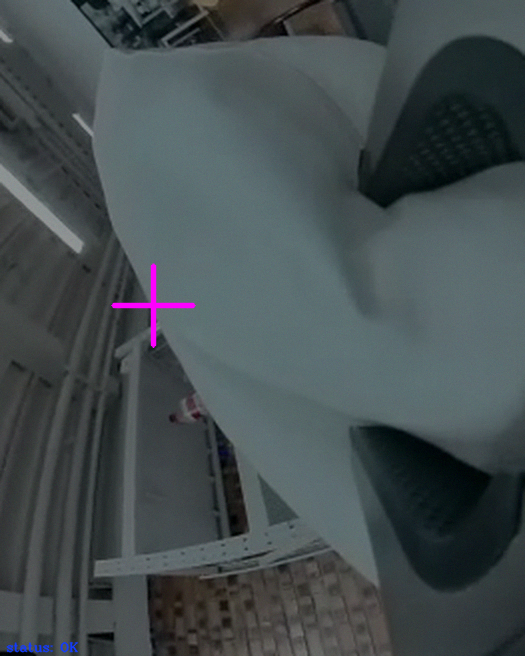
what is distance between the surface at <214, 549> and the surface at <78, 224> 3.38 metres
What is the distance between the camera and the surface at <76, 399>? 2.03 metres
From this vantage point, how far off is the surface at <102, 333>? 2.22 metres
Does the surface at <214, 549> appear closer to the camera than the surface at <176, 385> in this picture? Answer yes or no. yes
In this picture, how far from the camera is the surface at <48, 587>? 1.13 metres
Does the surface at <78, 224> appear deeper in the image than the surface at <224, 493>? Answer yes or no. yes
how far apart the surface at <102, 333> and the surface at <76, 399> 0.57 metres
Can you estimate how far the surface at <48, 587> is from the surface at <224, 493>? 1.22 metres
